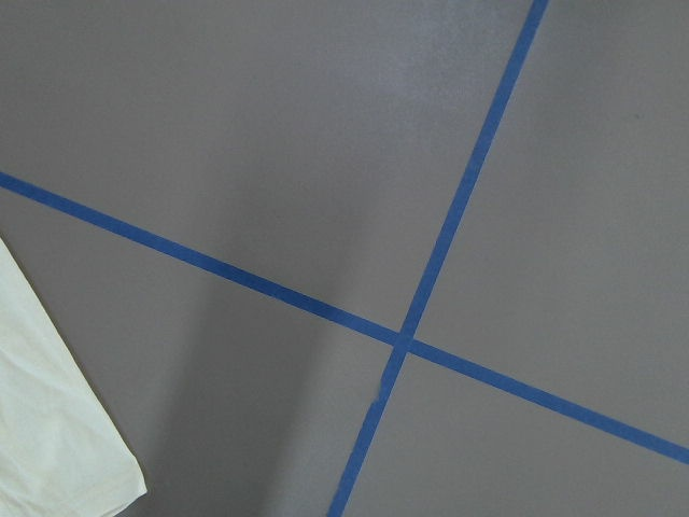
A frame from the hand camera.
The camera is separated from pixel 82,105 by 355 millimetres.
The camera is separated from pixel 336,393 by 344 millimetres.
The camera is separated from pixel 401,129 by 348 millimetres.
The camera is separated from pixel 314,455 by 343 millimetres.
The camera is separated from pixel 410,55 by 349 millimetres.
The camera is separated from pixel 447,304 by 343 millimetres.
Pixel 447,304 lies at a distance from pixel 503,309 of about 38 millimetres.
